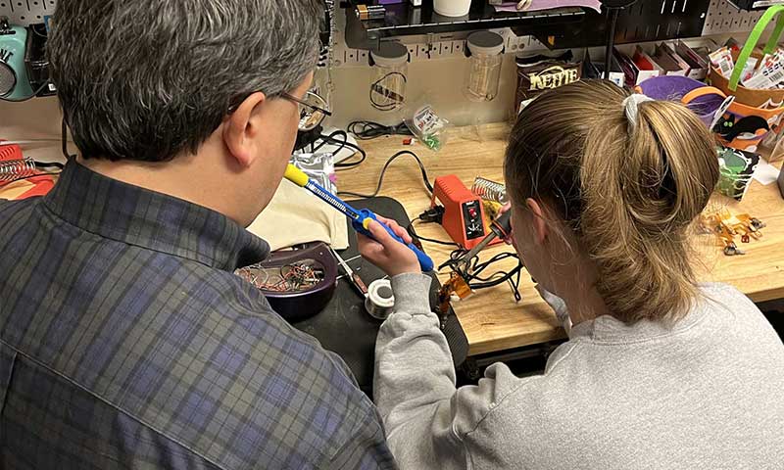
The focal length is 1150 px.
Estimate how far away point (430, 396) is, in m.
1.456
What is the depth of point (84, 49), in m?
1.174
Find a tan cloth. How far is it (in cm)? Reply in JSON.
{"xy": [300, 220], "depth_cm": 170.6}
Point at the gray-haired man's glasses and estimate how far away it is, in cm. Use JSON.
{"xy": [306, 110], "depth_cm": 179.6}
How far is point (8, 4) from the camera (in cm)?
170.0
